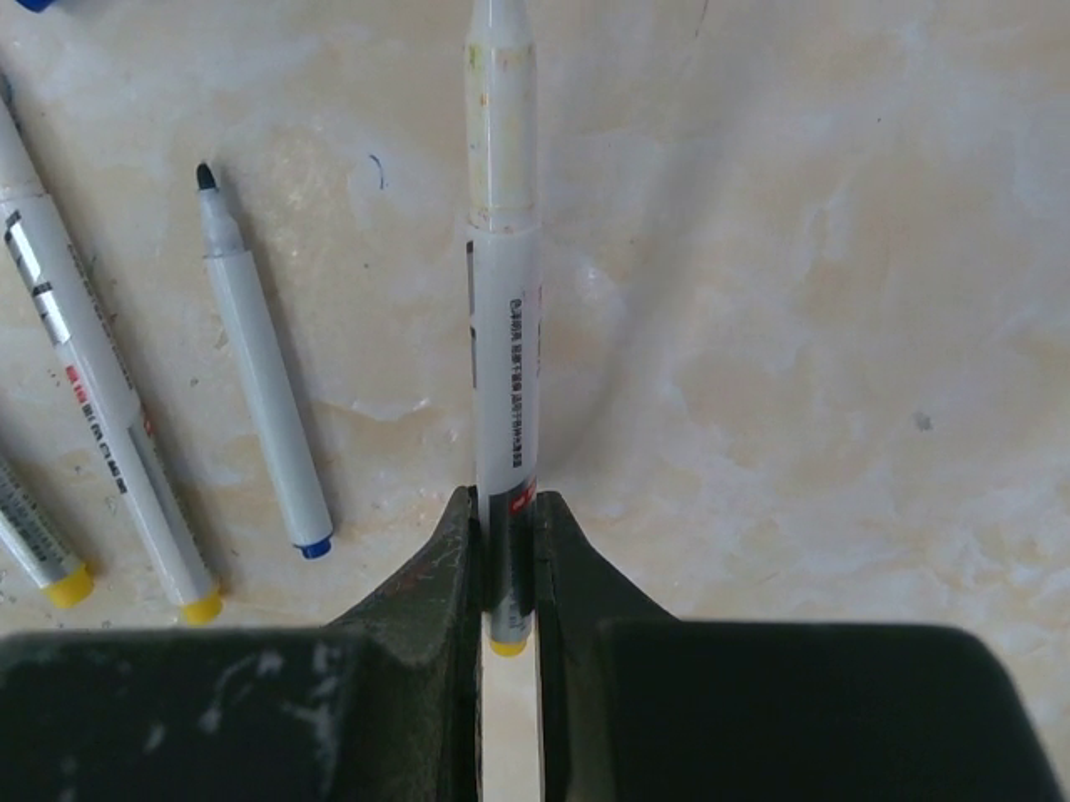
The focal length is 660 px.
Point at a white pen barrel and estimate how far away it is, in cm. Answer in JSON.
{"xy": [236, 283], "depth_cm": 12.8}
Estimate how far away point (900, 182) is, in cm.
13.7
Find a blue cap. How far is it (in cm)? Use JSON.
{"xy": [318, 550], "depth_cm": 15.2}
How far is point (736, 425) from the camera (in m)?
0.157
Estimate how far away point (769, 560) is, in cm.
17.4
